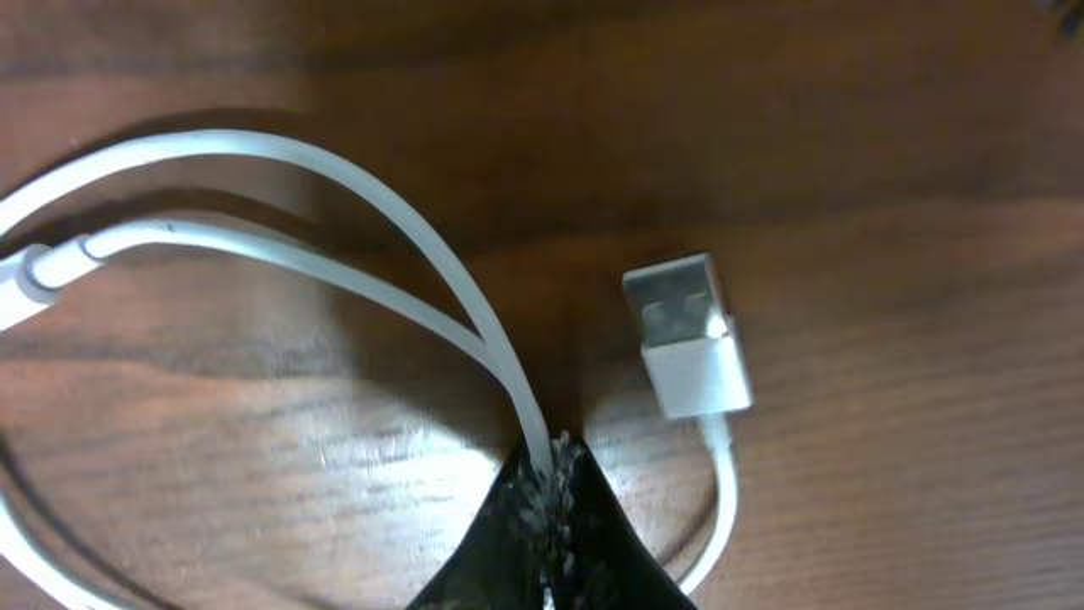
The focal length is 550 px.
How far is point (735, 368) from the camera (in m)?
0.089
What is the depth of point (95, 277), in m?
0.081
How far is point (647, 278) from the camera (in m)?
0.084
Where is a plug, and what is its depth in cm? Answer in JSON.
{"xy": [690, 349], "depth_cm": 8.8}
